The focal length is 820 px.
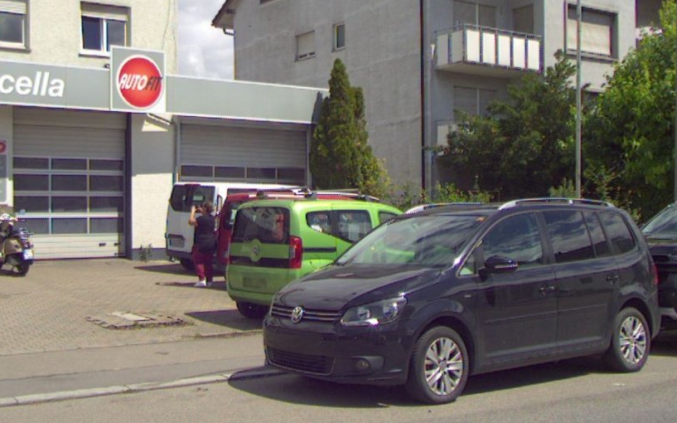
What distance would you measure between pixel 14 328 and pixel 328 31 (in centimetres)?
2260

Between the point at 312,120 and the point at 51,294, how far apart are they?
11064 mm

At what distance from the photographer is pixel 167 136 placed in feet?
66.7

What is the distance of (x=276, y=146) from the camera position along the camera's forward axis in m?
22.8

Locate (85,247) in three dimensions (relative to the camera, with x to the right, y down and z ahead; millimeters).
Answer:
(-6194, 861, 19340)

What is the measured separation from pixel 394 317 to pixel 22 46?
14.4m

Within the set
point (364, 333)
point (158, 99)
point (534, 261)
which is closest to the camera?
point (364, 333)

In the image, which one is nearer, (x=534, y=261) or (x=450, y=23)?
(x=534, y=261)

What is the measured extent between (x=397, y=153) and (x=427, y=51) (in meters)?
3.37

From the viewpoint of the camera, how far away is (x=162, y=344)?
912 cm

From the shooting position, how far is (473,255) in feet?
23.7

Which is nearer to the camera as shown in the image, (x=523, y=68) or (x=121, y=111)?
(x=121, y=111)

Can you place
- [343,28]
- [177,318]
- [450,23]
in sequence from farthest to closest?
[343,28] → [450,23] → [177,318]

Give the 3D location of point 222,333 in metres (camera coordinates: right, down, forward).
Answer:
(-1.42, 1.42, 9.80)

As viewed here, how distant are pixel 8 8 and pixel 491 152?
14.1 metres

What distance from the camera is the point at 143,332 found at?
32.8 ft

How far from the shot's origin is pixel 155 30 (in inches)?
792

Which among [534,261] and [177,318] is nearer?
[534,261]

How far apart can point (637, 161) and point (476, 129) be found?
4.59m

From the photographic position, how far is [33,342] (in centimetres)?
871

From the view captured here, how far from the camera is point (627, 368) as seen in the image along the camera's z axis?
27.2 ft

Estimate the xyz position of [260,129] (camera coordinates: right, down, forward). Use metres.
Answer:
(-2.18, -2.16, 22.41)

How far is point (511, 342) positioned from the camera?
24.3ft
